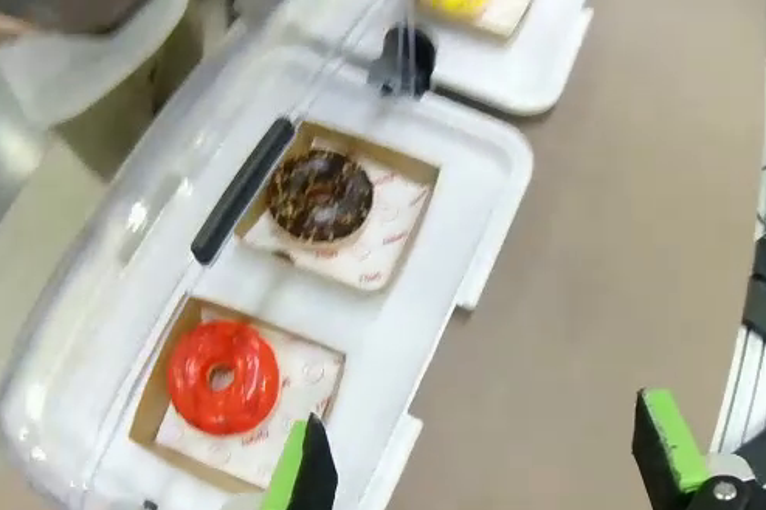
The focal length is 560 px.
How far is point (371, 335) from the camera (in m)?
0.457
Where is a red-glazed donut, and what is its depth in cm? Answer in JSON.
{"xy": [224, 346], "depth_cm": 41.1}
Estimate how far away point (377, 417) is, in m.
0.431
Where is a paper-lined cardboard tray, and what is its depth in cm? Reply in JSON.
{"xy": [365, 261], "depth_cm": 47.9}
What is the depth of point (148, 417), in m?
0.398
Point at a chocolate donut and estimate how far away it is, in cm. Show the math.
Pixel: (320, 194)
Endpoints: (267, 197), (372, 197)
Apparent size = 372 - 267 = 105 px
Actual size ≈ 9.1 cm
Depth = focal length · actual size / apparent size = 560 · 9.1 / 105 = 48.5 cm
